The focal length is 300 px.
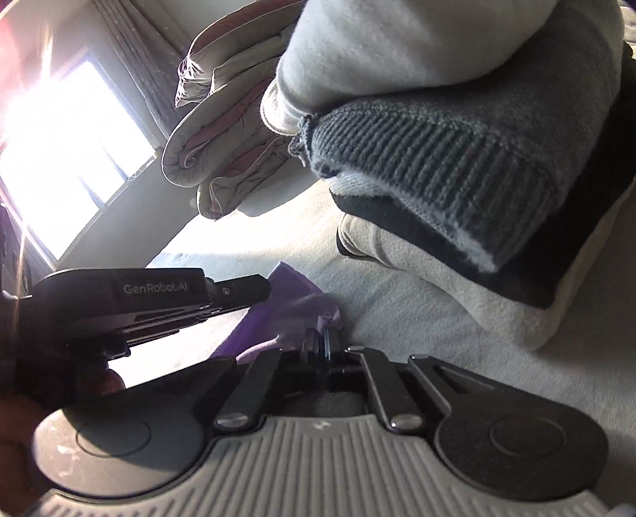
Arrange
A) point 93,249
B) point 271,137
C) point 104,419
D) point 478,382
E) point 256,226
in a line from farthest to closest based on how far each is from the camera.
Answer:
point 93,249, point 271,137, point 256,226, point 478,382, point 104,419

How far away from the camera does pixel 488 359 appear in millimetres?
106

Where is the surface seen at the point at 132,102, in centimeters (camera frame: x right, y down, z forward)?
(-144.6, -124.9, 168.6)

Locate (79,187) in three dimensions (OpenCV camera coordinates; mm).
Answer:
(-1973, -632, 1769)

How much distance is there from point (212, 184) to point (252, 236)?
0.371m

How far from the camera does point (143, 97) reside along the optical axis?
5.532 ft

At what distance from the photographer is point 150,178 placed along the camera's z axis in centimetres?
193.0

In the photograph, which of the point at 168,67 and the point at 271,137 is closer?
the point at 271,137

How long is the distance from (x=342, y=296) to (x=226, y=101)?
0.686 meters

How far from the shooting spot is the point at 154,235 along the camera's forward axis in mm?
2022

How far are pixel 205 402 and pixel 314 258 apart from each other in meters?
0.200

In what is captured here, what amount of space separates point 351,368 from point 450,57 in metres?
0.091

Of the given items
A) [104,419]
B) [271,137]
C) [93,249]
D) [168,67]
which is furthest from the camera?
[93,249]

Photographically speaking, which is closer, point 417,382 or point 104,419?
point 104,419

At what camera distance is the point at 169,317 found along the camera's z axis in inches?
5.58

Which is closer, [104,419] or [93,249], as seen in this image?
[104,419]

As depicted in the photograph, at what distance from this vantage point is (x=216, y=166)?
0.693 meters

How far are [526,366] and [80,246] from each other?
2626 millimetres

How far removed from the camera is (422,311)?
148mm

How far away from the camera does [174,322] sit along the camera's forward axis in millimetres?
154

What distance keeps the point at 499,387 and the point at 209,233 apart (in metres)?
0.686

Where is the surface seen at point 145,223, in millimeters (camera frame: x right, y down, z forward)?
(-1341, -311, 1981)

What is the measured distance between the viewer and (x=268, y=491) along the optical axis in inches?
1.52
